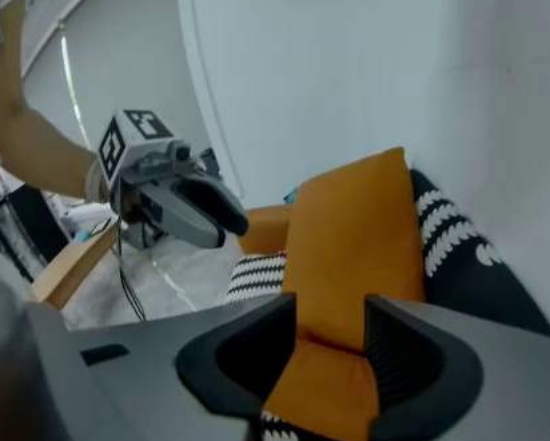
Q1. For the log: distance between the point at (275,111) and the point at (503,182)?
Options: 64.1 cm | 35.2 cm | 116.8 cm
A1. 116.8 cm

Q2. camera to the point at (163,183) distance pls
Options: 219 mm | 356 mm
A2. 219 mm

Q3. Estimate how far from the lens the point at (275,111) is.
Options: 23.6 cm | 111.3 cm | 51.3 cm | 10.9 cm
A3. 111.3 cm

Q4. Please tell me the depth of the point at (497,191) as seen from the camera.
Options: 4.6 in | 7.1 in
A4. 7.1 in

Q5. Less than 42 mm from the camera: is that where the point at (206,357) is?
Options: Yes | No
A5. No

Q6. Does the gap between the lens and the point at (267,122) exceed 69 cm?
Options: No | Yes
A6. Yes

